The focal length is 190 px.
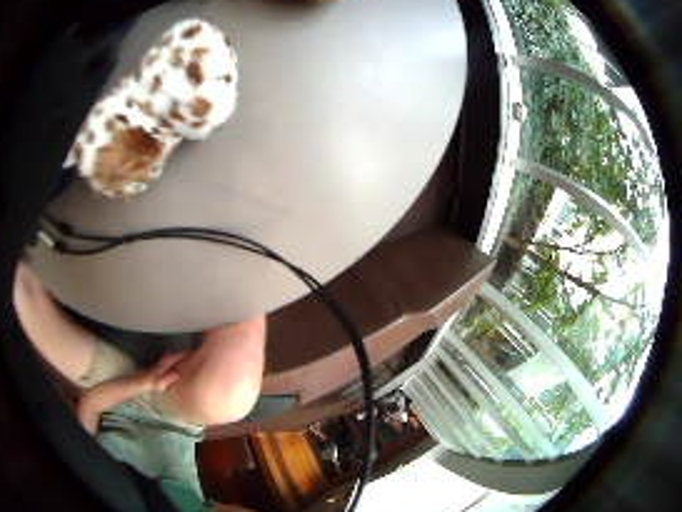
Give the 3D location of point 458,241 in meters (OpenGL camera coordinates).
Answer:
(0.722, 0.075, -1.054)

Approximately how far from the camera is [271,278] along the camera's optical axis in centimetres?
25.6

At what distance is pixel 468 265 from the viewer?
34.40 inches

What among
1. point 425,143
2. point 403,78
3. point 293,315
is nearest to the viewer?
point 403,78

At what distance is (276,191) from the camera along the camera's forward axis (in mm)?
195

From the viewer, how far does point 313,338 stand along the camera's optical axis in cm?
62.8

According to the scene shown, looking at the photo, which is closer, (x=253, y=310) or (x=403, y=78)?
(x=403, y=78)

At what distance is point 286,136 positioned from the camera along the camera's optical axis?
0.166 metres

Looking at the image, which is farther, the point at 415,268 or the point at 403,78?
the point at 415,268

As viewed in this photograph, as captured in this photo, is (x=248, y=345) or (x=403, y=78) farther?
(x=248, y=345)

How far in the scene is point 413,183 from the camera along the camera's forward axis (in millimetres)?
288

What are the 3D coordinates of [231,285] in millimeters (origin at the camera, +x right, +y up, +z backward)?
(-147, -44, -231)

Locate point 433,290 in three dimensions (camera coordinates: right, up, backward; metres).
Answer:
(0.399, -0.158, -0.775)

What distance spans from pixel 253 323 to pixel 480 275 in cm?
102.7

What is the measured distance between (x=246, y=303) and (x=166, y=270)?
121mm

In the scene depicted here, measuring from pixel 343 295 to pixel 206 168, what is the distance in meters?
0.689

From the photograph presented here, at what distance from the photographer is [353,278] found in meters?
0.848

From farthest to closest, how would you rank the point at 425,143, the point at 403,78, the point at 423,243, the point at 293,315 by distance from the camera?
the point at 423,243 > the point at 293,315 > the point at 425,143 > the point at 403,78

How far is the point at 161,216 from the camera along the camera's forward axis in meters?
0.146

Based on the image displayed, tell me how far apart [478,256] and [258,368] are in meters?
1.123

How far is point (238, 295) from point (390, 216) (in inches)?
10.44

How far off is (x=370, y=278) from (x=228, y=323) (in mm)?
659

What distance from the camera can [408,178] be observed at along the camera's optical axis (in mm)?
277
